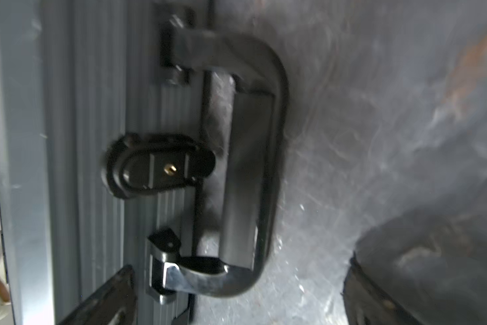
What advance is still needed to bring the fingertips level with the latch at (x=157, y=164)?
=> 0.039 m
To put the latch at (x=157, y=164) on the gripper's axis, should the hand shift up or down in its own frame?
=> Up
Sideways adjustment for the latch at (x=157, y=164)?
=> Left: 0.048 m
